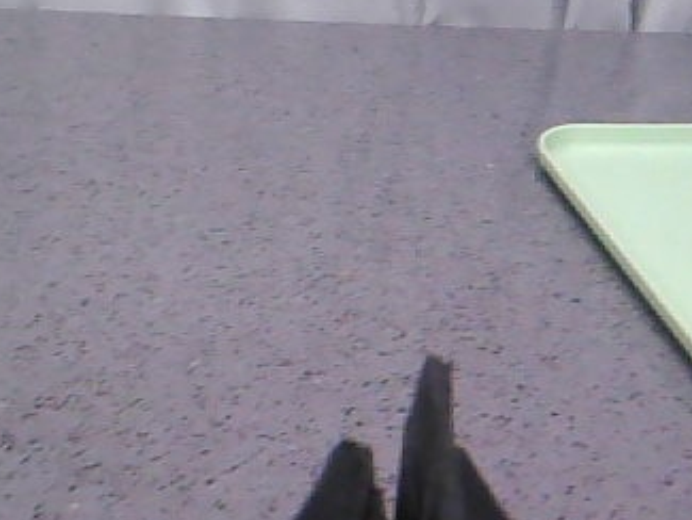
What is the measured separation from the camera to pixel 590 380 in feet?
1.289

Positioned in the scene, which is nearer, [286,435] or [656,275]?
[286,435]

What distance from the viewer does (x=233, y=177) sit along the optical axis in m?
0.519

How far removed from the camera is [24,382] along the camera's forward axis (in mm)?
370

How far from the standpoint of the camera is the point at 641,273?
1.443 ft

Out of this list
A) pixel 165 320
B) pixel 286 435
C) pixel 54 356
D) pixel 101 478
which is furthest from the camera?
pixel 165 320

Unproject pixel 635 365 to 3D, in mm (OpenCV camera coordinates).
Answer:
(114, 41, 403)

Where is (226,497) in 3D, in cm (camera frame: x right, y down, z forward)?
(-3.7, 7.4, 32.6)

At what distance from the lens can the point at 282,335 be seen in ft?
1.328

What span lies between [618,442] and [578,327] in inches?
2.84

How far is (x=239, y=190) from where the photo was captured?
0.509 m

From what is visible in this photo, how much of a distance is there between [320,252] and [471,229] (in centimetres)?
7.8

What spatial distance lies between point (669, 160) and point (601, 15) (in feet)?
0.772

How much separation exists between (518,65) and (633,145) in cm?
14.4

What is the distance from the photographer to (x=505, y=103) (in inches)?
25.18

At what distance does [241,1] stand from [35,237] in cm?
32.8

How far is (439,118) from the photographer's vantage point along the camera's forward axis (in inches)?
24.03

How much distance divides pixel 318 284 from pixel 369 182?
104 millimetres

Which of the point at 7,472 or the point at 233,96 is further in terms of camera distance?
the point at 233,96

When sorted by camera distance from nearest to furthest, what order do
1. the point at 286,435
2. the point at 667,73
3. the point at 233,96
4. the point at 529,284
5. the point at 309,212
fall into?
the point at 286,435
the point at 529,284
the point at 309,212
the point at 233,96
the point at 667,73

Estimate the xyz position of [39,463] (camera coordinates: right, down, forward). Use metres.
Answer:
(-0.096, 0.064, 0.334)

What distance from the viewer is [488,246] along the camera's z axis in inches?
18.88
